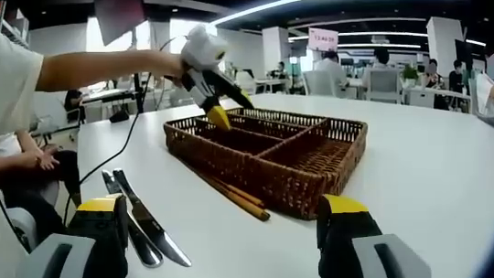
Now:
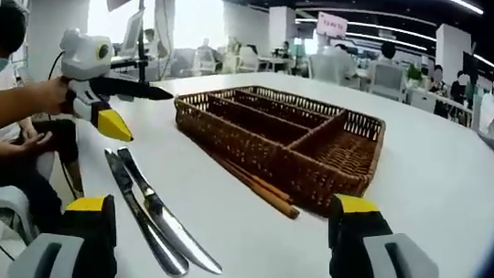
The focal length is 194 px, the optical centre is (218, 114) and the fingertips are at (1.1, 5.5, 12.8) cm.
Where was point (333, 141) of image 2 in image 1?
[315, 149]
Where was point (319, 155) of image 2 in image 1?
[297, 163]
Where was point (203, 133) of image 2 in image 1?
[188, 153]
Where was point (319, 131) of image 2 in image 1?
[294, 140]
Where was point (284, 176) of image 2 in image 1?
[255, 182]
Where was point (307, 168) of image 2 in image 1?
[274, 173]
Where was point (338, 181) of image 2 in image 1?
[302, 181]
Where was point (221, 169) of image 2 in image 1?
[202, 182]
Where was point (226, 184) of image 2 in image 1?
[206, 195]
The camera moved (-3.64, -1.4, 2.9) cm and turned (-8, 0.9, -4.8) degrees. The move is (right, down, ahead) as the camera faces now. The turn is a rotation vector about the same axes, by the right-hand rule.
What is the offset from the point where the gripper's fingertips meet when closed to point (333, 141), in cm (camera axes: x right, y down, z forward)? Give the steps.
Same point in image 1: (315, 149)
Lens distortion: too large to triangulate
Depth: about 30.0 cm
Right of the camera: about 20.4 cm
Down from the camera: about 4.8 cm
Offset = (right, down, depth) - fingertips = (20.4, 4.8, 30.0) - (1.1, 5.5, 12.8) = (19.3, -0.7, 17.2) cm
Between the fingers? no
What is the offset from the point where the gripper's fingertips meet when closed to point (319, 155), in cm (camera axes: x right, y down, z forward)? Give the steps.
Same point in image 1: (297, 163)
Lens distortion: too large to triangulate
Depth: about 25.7 cm
Right of the camera: about 15.1 cm
Down from the camera: about 6.2 cm
Offset = (right, down, depth) - fingertips = (15.1, 6.2, 25.7) - (1.1, 5.5, 12.8) = (14.0, 0.7, 12.9) cm
Between the fingers? no
